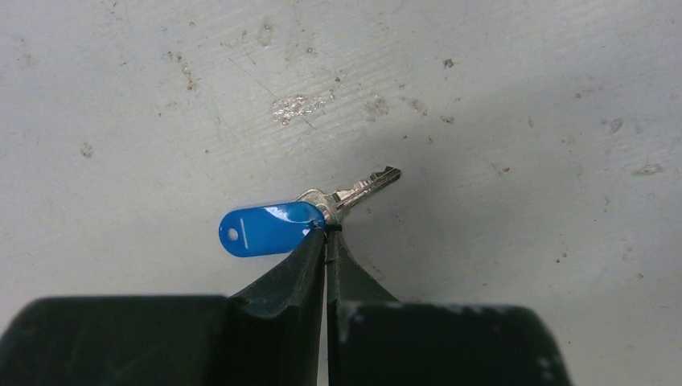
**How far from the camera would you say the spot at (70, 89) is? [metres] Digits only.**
0.156

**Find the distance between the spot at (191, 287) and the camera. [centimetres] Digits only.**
16.7

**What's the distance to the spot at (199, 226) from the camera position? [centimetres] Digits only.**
16.1

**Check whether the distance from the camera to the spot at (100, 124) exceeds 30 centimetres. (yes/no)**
no

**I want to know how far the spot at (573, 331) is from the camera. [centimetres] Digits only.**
15.4

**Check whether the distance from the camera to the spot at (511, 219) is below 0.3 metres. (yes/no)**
yes

